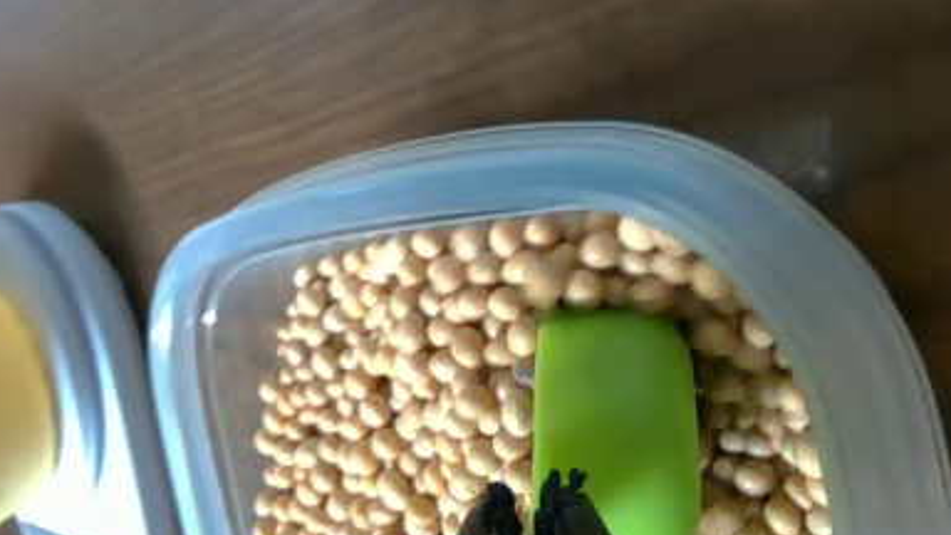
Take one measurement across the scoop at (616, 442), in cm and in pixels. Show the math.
True size: about 2.4 cm
Edges: (536, 442), (697, 442)
Apparent size = 697 - 536 = 161 px
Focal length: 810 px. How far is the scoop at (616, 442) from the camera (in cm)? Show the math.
Depth = focal length * true size / apparent size = 810 * 2.4 / 161 = 12.1 cm
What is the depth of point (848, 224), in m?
0.152
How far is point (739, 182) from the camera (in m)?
0.094
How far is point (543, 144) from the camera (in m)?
0.109
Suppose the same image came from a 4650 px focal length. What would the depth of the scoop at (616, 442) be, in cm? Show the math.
Depth = focal length * true size / apparent size = 4650 * 2.4 / 161 = 69.3 cm
